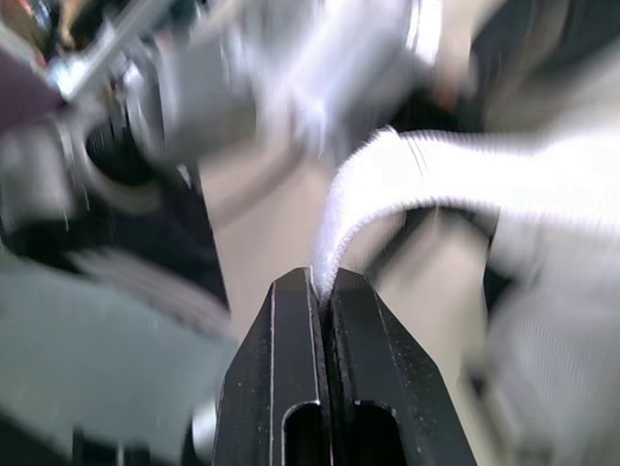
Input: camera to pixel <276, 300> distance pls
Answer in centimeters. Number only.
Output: 7.9
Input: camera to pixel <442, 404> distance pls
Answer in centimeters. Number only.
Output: 6.2
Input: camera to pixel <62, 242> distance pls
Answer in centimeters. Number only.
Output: 28.7
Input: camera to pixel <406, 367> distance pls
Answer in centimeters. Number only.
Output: 6.6
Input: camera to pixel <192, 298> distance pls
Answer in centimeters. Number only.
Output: 90.7
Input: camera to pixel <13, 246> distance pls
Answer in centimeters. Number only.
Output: 28.4
